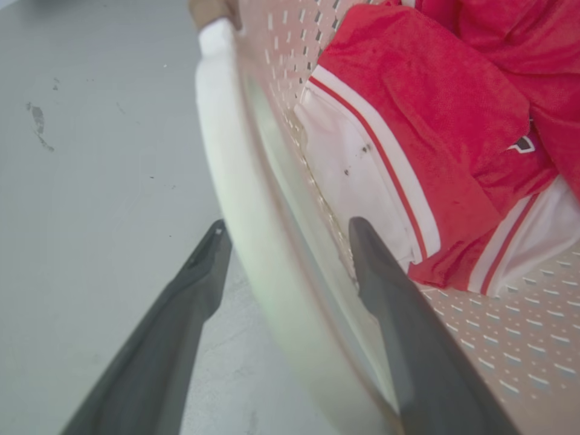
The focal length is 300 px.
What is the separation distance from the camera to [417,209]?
20.5cm

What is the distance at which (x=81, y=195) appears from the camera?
0.895ft

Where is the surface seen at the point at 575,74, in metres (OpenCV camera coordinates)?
(0.167, -0.084, 0.157)

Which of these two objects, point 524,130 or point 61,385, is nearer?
point 524,130

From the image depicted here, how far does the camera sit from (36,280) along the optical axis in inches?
11.22

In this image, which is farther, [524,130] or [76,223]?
[76,223]

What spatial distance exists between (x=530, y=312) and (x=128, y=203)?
1.019ft

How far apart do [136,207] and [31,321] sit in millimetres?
162

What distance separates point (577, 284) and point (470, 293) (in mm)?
61

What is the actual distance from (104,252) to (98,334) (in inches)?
3.02

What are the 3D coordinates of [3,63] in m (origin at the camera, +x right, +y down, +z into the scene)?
(-0.275, -0.148, 0.270)

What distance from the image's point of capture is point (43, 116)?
0.27 meters

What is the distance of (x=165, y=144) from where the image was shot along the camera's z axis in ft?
0.85

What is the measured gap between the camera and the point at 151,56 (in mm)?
254

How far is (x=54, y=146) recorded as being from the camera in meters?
0.27

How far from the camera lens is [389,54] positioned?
194 millimetres

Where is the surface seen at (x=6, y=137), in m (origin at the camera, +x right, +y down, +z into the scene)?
(-0.273, -0.077, 0.278)

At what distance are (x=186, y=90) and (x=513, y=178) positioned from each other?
0.26 m

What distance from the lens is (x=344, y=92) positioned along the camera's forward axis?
20.4 cm

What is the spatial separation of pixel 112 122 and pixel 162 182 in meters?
0.07

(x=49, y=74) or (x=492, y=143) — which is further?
(x=49, y=74)
